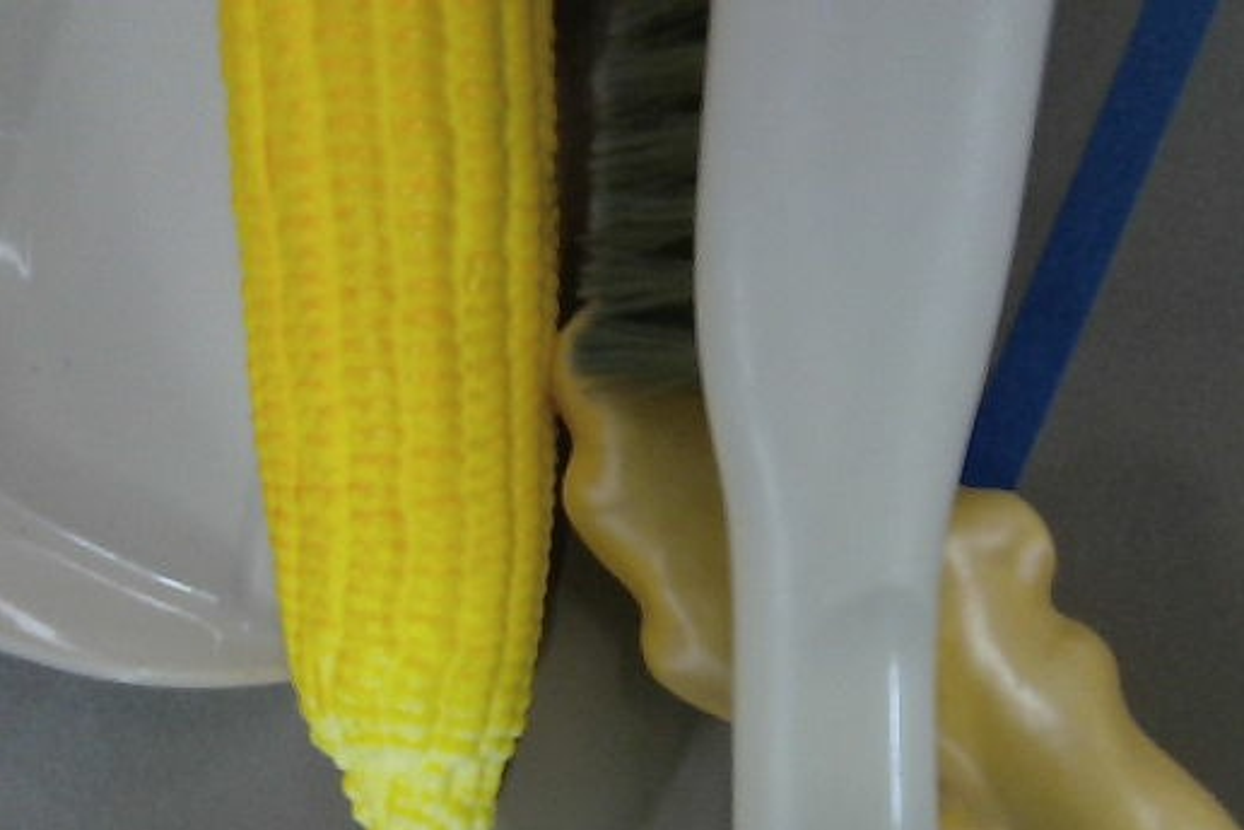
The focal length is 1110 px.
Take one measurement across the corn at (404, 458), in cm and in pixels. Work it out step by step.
Actual size ≈ 4.5 cm
Edge pixels: (261, 462), (553, 455)
Size in pixels = √((553 - 261)² + (462 - 455)²) = 292 px
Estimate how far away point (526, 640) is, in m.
0.174
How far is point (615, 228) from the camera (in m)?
0.144
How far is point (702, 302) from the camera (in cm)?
11.1
